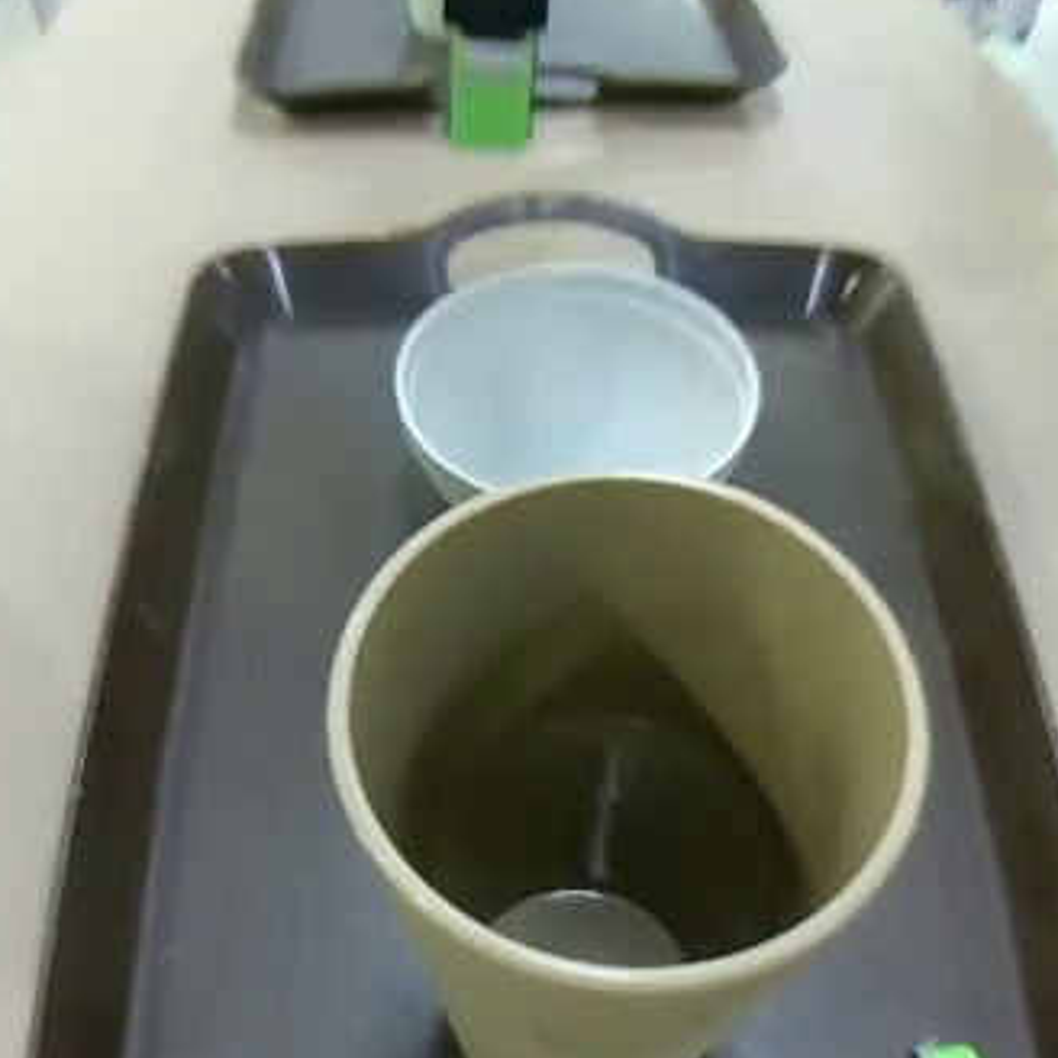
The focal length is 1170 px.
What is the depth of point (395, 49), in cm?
58.0
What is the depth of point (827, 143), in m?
0.543
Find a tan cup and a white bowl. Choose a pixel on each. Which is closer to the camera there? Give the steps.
Tan cup: at (514, 591), depth: about 20.7 cm
White bowl: at (543, 372), depth: about 39.8 cm
Depths: 20.7 < 39.8
Closer to the camera: tan cup
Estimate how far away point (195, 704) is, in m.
0.353
